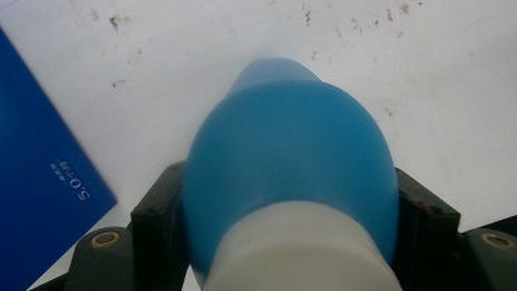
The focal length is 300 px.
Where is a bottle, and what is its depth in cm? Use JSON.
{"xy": [290, 189], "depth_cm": 7.0}
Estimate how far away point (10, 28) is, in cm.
20.1
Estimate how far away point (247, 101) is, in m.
0.08
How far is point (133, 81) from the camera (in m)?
0.21
